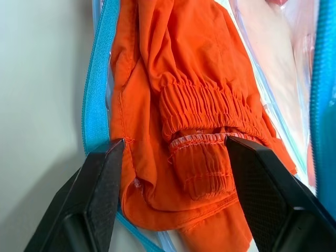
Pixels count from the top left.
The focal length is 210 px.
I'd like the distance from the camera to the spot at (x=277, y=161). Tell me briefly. Approximately 71 mm.
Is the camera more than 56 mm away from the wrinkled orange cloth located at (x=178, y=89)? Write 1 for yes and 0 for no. 1
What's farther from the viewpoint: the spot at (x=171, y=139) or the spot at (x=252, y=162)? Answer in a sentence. The spot at (x=171, y=139) is further.
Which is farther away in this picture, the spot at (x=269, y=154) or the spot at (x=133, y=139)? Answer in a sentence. The spot at (x=133, y=139) is more distant.
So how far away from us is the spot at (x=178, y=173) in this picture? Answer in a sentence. Its depth is about 105 mm.
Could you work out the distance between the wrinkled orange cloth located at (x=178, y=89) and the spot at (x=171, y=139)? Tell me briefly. Roughly 29 mm.
